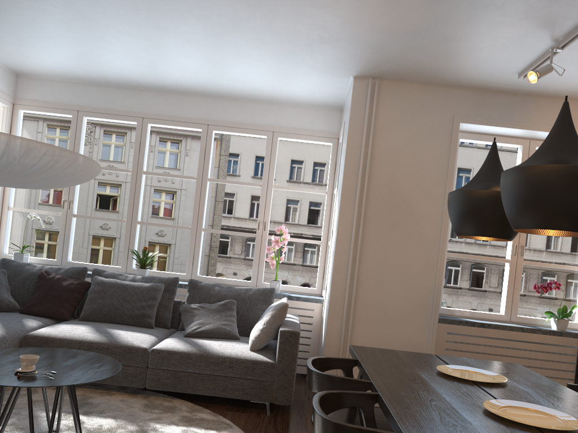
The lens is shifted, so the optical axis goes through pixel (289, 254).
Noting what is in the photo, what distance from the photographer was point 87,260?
60.6 m

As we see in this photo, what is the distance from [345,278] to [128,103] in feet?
9.79

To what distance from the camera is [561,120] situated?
1.93 metres

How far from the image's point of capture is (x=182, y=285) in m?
4.93

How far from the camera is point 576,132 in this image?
75.3 inches

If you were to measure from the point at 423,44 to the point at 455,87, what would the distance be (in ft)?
2.88

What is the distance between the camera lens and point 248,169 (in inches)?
2383

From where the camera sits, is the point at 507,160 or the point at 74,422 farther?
the point at 507,160

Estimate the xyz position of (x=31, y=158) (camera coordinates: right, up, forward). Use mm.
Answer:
(-1314, 489, 2545)

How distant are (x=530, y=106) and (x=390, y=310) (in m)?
2.12

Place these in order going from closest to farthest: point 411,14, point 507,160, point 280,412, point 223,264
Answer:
point 411,14, point 280,412, point 507,160, point 223,264

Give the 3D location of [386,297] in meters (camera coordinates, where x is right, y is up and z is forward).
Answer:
(0.84, -0.37, 4.27)

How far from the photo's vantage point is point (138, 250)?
60420 millimetres

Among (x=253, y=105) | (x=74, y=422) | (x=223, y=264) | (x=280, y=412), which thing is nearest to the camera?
(x=74, y=422)

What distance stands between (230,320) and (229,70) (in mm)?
2221

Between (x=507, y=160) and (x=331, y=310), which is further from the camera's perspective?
(x=507, y=160)

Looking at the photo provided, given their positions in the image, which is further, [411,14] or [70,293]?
[70,293]

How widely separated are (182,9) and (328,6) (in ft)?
3.30

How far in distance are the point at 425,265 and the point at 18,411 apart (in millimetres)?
3231

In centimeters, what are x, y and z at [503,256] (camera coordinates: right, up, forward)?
(2074, -27, 4833)

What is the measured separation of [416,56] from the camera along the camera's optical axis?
3.73m

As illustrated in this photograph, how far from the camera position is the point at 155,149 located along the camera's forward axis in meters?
60.7

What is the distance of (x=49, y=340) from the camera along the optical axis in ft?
12.2
